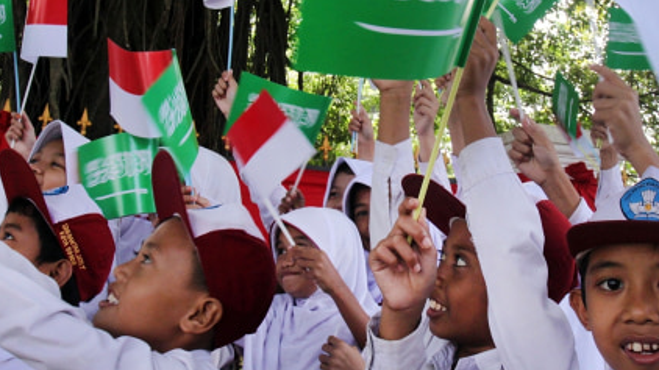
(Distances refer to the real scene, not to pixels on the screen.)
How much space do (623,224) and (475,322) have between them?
1.82 feet

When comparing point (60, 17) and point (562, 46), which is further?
point (562, 46)

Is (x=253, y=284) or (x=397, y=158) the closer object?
(x=253, y=284)

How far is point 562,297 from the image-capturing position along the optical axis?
7.19 ft

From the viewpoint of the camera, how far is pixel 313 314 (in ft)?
9.63

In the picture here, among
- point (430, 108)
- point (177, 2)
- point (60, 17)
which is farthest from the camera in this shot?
point (177, 2)

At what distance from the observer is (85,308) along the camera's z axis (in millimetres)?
2889

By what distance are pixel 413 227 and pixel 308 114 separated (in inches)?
75.6

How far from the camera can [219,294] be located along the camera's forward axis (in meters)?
2.05

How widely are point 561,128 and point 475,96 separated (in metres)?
1.26

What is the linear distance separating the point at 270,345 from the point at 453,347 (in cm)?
86

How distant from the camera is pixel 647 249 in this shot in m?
1.65

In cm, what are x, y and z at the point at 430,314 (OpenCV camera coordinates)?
(25, 32, 211)

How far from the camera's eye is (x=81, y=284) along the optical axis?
271 centimetres

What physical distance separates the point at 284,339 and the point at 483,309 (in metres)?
0.98

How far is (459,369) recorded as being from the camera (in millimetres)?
2092

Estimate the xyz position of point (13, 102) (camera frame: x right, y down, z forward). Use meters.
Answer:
(-2.02, -0.53, 5.71)

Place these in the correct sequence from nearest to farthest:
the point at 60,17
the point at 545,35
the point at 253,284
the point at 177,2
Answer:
the point at 253,284
the point at 60,17
the point at 177,2
the point at 545,35

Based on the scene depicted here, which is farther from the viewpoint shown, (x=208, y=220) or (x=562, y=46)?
(x=562, y=46)

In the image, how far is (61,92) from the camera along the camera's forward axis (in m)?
5.63

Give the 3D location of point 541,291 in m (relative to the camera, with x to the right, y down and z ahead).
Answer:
(0.46, 0.23, 1.88)

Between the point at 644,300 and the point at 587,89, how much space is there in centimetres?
898

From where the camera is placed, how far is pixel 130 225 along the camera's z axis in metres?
3.91
